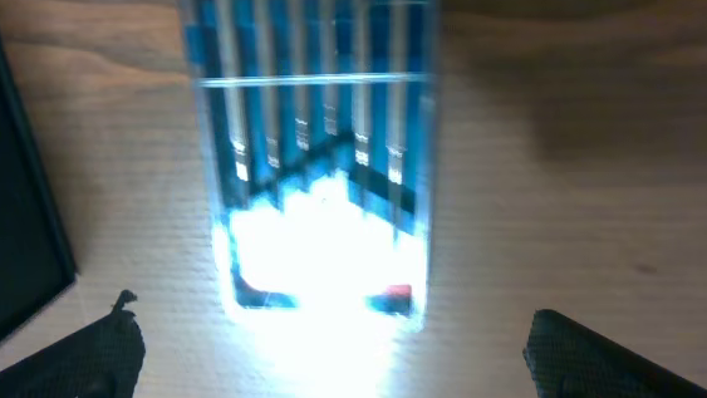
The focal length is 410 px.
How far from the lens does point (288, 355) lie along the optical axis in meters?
0.17

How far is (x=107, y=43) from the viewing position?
13.2cm

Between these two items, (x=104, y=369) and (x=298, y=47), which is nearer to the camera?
(x=104, y=369)

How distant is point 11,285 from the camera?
13.7 cm

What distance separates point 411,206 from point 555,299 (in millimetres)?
64

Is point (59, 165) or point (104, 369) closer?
point (104, 369)

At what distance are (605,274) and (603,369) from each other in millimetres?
88

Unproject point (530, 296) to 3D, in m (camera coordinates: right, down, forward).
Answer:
(0.065, 0.036, 0.154)

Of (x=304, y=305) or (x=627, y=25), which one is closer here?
(x=627, y=25)

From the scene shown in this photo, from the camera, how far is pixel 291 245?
0.15 m

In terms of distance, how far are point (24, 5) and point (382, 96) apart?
12.4 centimetres

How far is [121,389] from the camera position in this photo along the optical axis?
0.09 meters

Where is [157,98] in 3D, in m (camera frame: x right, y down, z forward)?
(-0.068, -0.035, 0.138)

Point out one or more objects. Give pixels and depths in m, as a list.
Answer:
- blue case (310, 160): 0.141 m

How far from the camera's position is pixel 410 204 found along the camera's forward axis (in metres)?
0.14

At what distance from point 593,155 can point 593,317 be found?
0.06 m

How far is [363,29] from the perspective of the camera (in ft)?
0.41

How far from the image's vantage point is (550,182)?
13.8 centimetres
